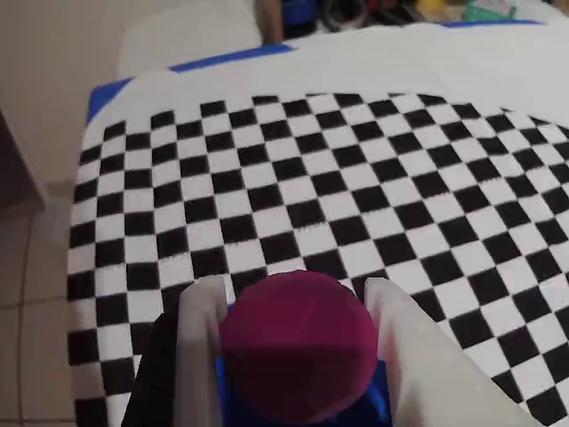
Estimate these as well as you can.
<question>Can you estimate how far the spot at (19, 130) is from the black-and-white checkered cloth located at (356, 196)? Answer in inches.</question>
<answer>Roughly 48.6 inches in a straight line.</answer>
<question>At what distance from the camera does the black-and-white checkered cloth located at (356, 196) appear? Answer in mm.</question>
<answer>It's 304 millimeters away.</answer>
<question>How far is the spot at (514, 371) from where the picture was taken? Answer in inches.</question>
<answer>The depth is 8.7 inches.</answer>
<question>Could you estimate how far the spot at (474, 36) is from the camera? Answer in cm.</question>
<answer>Its depth is about 44.2 centimeters.</answer>
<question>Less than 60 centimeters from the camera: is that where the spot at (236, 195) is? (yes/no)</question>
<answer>Yes.</answer>
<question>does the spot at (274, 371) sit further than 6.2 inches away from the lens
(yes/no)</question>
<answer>No.</answer>
